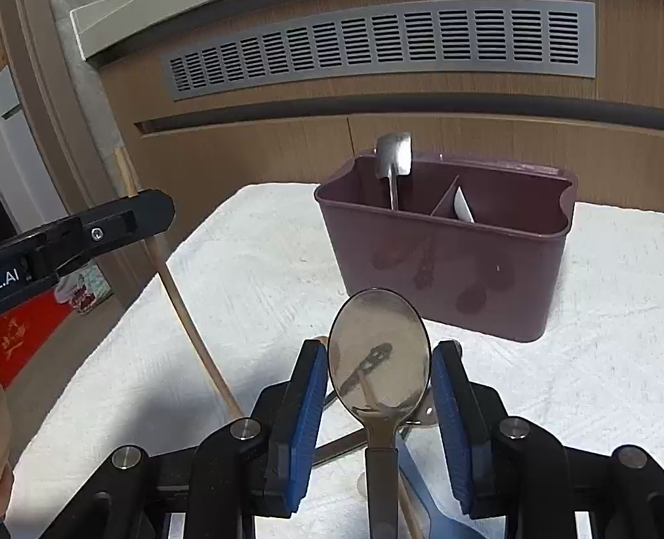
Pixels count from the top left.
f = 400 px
How far back from the lens is point <262, 314>?
Options: 25.8 cm | 17.9 cm | 37.2 cm
=> 37.2 cm
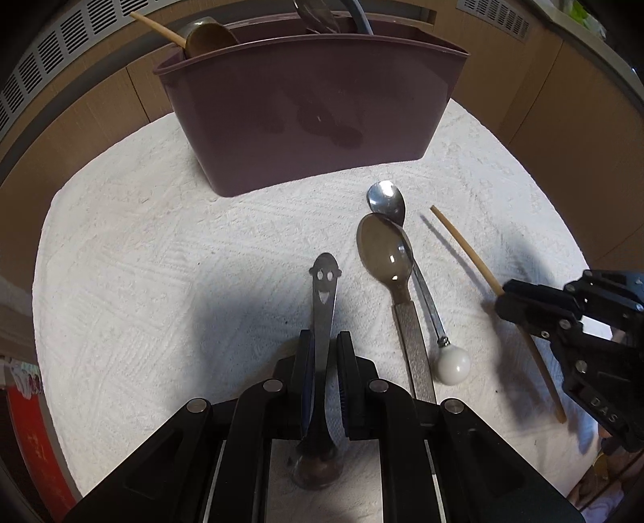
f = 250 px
How far back from the lens is point <376, 322>?
Options: 28.2 cm | 13.1 cm | 60.8 cm
=> 13.1 cm
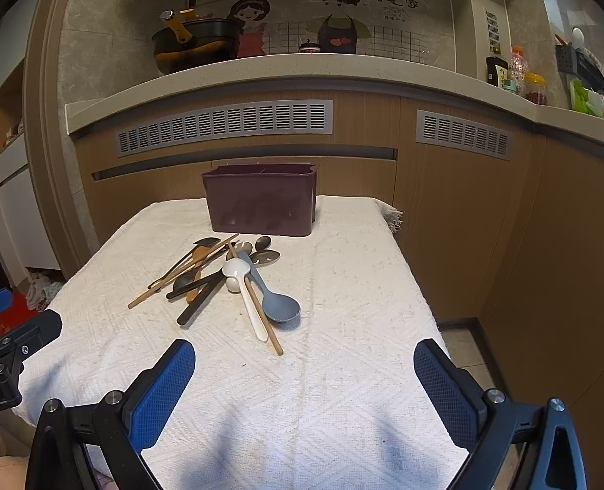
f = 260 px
How far back from the lens is point <344, 109>?
Options: 13.2 cm | 26.0 cm | 6.7 cm | 51.2 cm
=> 51.2 cm
